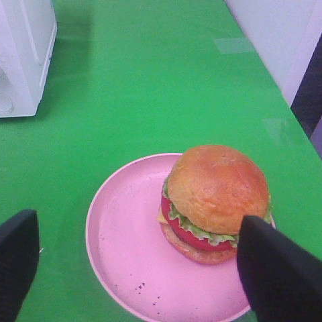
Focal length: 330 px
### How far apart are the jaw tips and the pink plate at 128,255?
25.3 cm.

